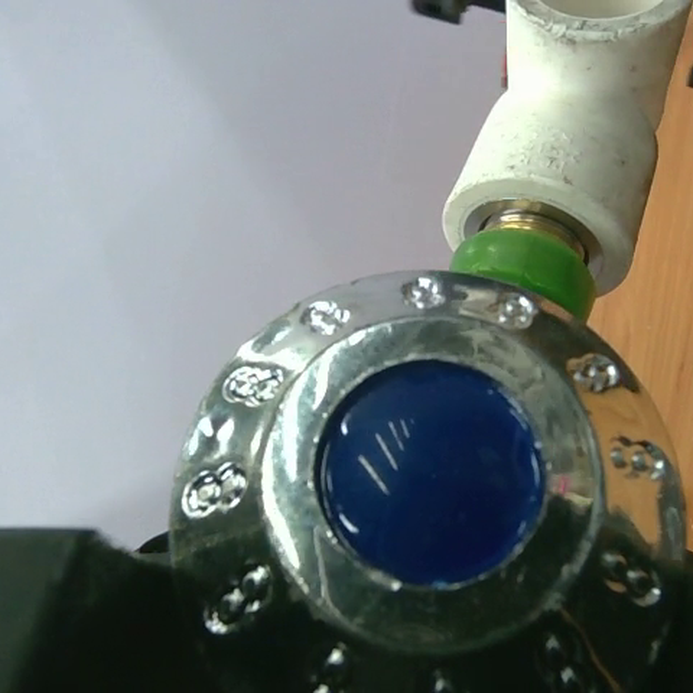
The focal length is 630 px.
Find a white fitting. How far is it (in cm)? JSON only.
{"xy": [565, 147], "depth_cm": 10.9}
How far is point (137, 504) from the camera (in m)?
0.709
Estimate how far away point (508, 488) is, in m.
0.063
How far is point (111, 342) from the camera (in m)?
0.693
